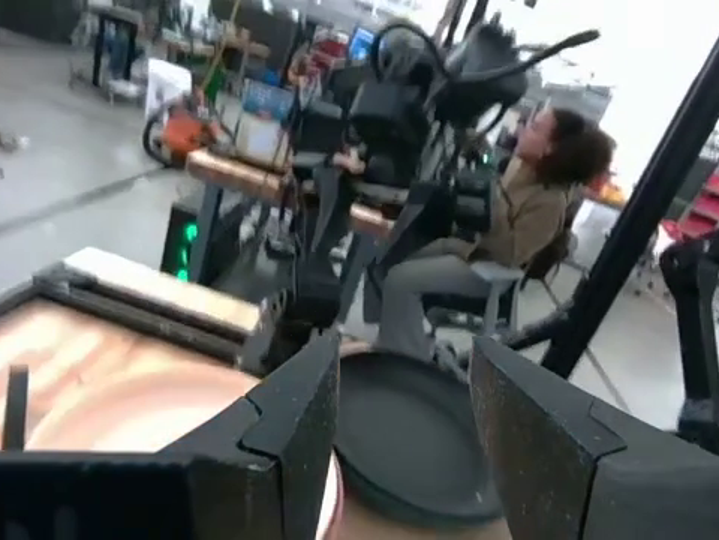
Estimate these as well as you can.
What distance separates the spot at pixel (453, 464) from the camera? A rough figure will do.

Approximately 0.4 m

How much distance separates the camera from the spot at pixel (187, 68)? A rough figure will do.

Approximately 5.0 m

Not the pixel distance, the real one: how far is the spot at pixel (187, 68) from the spot at pixel (168, 50)? A rough figure will do.

Approximately 0.4 m

Which is further into the scene, the spot at pixel (541, 332) or the spot at pixel (20, 65)?

The spot at pixel (20, 65)

Find the depth of the spot at pixel (33, 128). A rough figure will do.

Approximately 4.0 m

